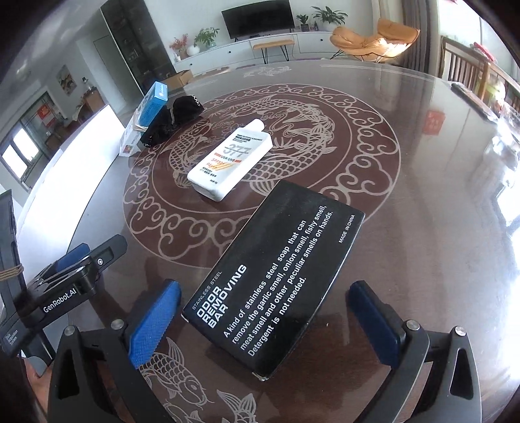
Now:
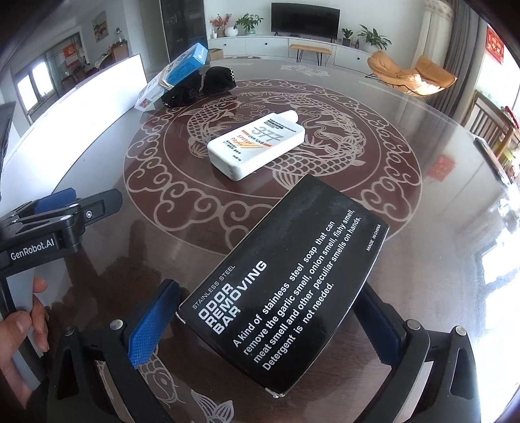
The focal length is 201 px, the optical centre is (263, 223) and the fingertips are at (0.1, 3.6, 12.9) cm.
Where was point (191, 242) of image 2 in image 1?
[192, 264]
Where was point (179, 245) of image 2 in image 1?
[184, 269]
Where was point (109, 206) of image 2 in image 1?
[116, 251]
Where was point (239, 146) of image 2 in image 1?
[214, 170]
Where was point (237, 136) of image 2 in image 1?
[211, 160]
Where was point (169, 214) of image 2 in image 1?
[171, 245]
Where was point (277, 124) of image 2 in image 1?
[244, 137]
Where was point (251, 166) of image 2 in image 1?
[228, 184]
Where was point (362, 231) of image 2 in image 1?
[334, 225]
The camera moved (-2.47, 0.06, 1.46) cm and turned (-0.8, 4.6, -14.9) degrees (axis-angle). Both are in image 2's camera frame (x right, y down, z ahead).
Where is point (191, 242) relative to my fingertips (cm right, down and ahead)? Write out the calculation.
In image 1: (192, 264)
Lens distortion: small
Without the rotation = (192, 264) rotated by (0.8, -4.6, 14.9) degrees = (165, 240)
Shift in x = 165 − 191 = -26 px
Pixels from centre = 165 − 263 = -98 px
Depth = (focal length × move right − pixels from centre × move ahead) / shift = (201 × (-2.47) − (-98) × 1.46) / (-26) = (-496.47 − (-143.08)) / (-26) = -353.39 / (-26) = 13.6 cm
Right of the camera ≈ -5.1 cm
Down from the camera ≈ 1.3 cm
Offset = (right, down, depth) − fingertips = (-5.1, 1.3, 13.6) − (0.1, 3.6, 12.9) = (-5.2, -2.3, 0.7) cm
Would the fingertips close on that exact spot? no
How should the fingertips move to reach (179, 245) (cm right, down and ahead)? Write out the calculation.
In image 1: (184, 269)
Lens distortion: too large to triangulate
Estimated depth ≈ 13.2 cm
Right of the camera ≈ -5.9 cm
Down from the camera ≈ 1.5 cm
Offset = (right, down, depth) − fingertips = (-5.9, 1.5, 13.2) − (0.1, 3.6, 12.9) = (-6.0, -2.1, 0.3) cm
Would the fingertips close on that exact spot? no
